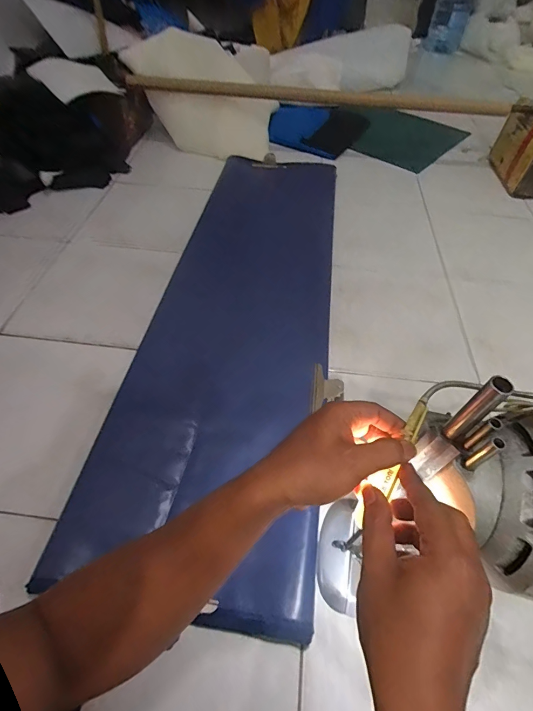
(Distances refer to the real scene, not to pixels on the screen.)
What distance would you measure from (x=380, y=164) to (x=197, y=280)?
1098 millimetres

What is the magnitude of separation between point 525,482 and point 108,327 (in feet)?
4.27

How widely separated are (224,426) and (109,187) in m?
1.10

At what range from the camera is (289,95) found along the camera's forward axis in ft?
5.39

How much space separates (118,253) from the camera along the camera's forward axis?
1121 millimetres

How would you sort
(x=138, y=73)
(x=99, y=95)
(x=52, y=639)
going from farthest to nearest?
(x=138, y=73), (x=99, y=95), (x=52, y=639)

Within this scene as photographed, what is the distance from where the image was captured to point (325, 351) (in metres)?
0.87

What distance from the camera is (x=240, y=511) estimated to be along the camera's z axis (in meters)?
0.27

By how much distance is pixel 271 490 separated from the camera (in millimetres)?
269

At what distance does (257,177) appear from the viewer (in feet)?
4.57

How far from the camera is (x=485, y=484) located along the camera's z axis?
28.2cm

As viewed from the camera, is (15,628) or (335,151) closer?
(15,628)

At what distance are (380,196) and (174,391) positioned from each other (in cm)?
113.0

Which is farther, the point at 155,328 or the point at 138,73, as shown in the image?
the point at 138,73

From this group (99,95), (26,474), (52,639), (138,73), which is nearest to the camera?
(52,639)

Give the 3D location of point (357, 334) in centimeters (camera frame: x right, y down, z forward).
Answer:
(24.1, -5.5, 94.8)

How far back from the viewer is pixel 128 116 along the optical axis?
144.3 centimetres

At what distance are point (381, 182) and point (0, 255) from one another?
1.36m

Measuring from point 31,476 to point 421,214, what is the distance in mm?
1433

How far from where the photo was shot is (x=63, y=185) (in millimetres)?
1329

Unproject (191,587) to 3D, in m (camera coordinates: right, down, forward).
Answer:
(-0.060, 0.183, 0.285)

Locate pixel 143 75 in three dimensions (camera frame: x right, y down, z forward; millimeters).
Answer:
(-462, -1050, 1347)

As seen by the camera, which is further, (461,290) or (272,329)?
(461,290)
